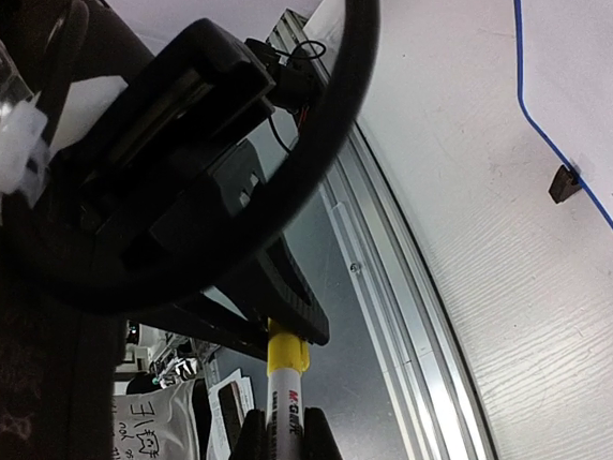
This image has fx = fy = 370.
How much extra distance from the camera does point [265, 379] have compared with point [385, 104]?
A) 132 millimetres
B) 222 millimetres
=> A)
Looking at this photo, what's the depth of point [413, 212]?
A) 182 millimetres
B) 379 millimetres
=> B)
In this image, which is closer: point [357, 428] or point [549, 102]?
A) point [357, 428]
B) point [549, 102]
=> B)
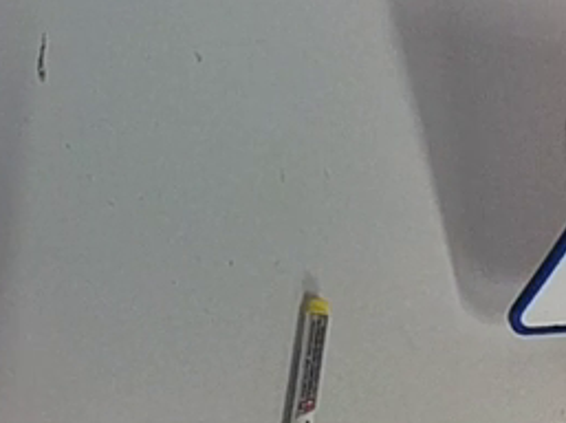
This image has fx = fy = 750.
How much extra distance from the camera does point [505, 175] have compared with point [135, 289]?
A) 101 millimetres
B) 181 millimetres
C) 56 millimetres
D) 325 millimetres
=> A)
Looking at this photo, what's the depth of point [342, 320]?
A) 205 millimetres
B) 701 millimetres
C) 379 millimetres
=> C)
